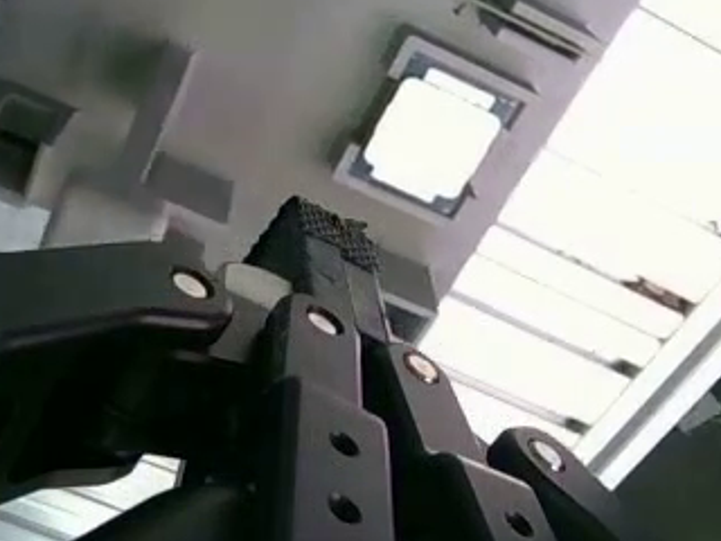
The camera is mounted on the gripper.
> From the camera, how far is point [460, 127]? Use millimetres. Number only.
351
> How far is point [397, 111] from where the picture was taken? Use millimetres. Number only.
346
> how far is point [643, 282] from point [397, 111] in real life
Use millimetres. Number only.
152
> Compare the depth of point [643, 282] and point [690, 506]. Which is farther?
point [690, 506]
> Which one is farther, camera-wise: point [294, 438] or point [661, 57]?
point [661, 57]
> Estimate the camera's range to point [598, 294]. Use millimetres. Number only.
419
